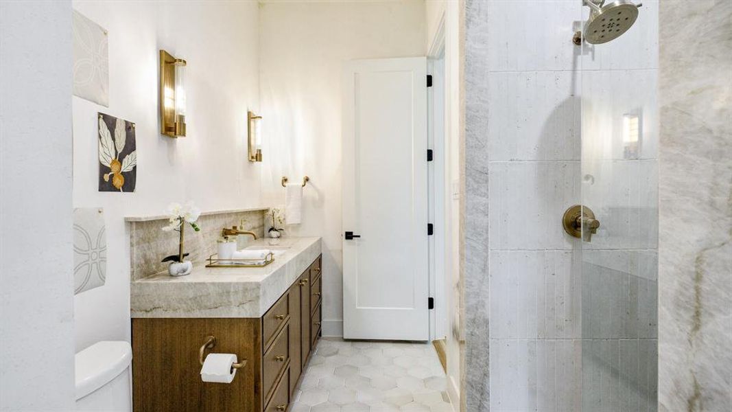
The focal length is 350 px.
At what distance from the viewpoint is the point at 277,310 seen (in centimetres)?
174

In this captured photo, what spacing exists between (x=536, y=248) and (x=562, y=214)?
0.56 ft

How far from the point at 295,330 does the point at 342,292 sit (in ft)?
3.60

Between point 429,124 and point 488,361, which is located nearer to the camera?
point 488,361

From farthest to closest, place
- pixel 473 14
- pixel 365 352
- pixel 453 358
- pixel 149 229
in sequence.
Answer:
pixel 365 352 → pixel 453 358 → pixel 149 229 → pixel 473 14

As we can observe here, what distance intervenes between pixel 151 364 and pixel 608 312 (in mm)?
1745

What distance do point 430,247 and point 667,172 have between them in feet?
8.85

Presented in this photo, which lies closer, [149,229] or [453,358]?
[149,229]

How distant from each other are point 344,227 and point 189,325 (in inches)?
68.4

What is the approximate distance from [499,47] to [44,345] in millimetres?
1536

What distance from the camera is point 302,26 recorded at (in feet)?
10.5

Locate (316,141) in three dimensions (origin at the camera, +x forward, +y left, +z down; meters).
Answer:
(3.23, 0.45, -0.59)

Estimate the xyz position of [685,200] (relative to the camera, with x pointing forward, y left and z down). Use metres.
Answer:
(0.35, -0.32, -0.01)

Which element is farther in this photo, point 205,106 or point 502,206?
point 205,106

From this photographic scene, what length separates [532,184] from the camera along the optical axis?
1.39 m

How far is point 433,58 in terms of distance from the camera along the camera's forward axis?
2.99m

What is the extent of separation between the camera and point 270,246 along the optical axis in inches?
106

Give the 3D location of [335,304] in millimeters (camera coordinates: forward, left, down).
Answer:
(3232, 278, 908)

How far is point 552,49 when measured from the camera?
4.48 feet

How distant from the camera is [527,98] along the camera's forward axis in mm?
1376

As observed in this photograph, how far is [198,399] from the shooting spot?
4.75 feet

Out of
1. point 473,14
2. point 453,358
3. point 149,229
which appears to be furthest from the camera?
point 453,358

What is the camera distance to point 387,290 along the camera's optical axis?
3059 mm
